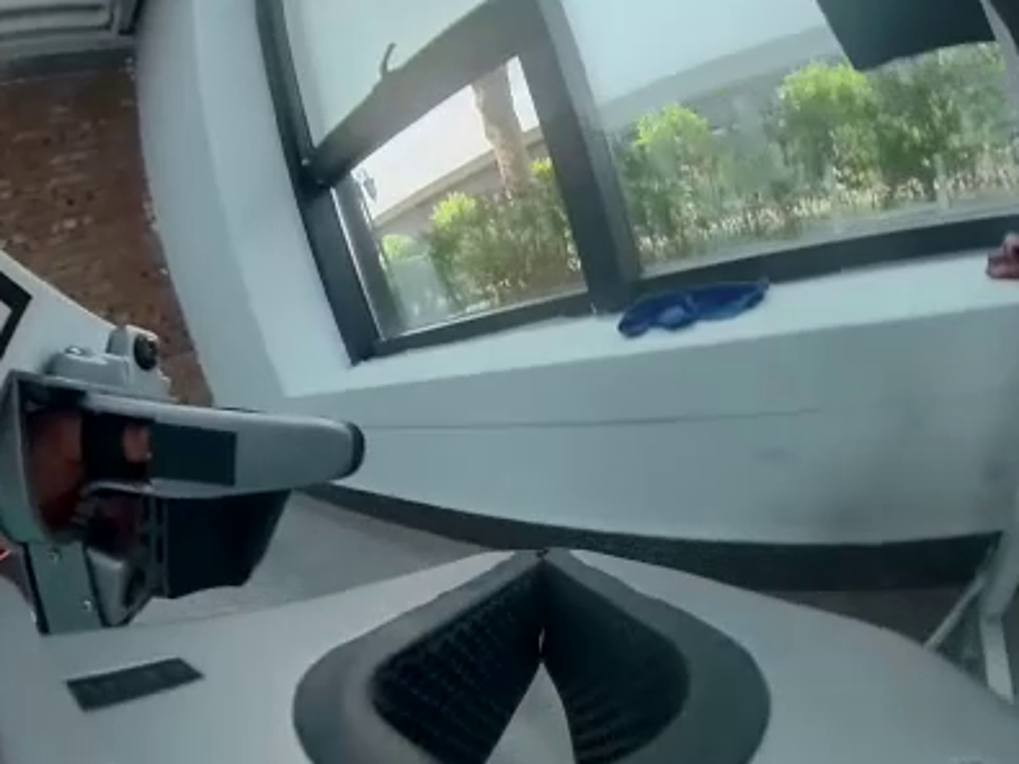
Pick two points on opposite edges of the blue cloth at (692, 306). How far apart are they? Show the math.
Real size ≈ 21.4 cm
Endpoints: (619, 319), (764, 295)
Apparent size = √((764 − 619)² + (319 − 295)²) = 147 px
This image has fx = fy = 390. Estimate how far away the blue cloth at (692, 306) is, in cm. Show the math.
Distance from the camera = focal length × real size ÷ apparent size = 390 × 21.4 ÷ 147 = 56.8 cm
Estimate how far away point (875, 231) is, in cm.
49.8
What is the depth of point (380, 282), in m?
1.216
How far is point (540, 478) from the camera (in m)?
0.619
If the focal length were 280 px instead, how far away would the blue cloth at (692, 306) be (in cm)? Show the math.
Distance from the camera = focal length × real size ÷ apparent size = 280 × 21.4 ÷ 147 = 40.8 cm
